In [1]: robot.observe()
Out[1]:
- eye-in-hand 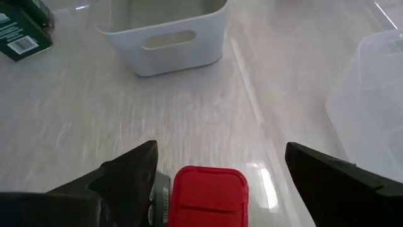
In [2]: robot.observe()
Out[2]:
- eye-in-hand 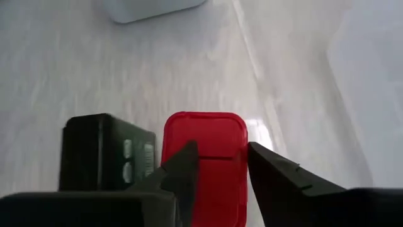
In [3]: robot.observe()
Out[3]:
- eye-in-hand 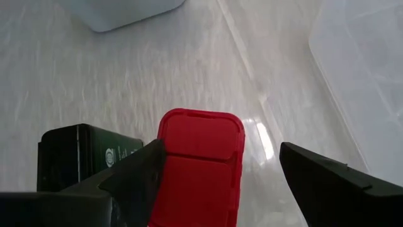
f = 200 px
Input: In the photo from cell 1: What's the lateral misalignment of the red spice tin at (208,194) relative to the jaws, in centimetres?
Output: 0.8 left
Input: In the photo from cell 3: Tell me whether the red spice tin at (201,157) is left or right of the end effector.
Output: left
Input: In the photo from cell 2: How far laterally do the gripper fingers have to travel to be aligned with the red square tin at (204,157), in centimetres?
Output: 1.0 left
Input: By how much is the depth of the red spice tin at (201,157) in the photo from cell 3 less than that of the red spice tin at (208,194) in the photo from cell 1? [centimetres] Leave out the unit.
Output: 2.1
